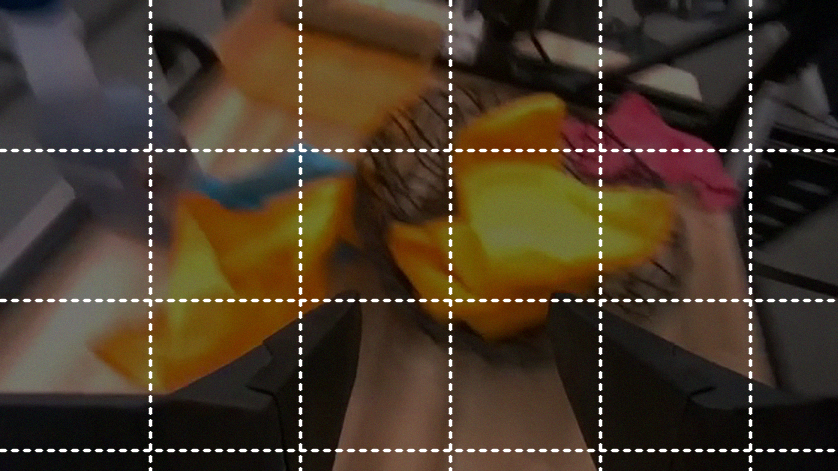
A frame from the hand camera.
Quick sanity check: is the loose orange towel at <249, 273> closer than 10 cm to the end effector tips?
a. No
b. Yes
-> a
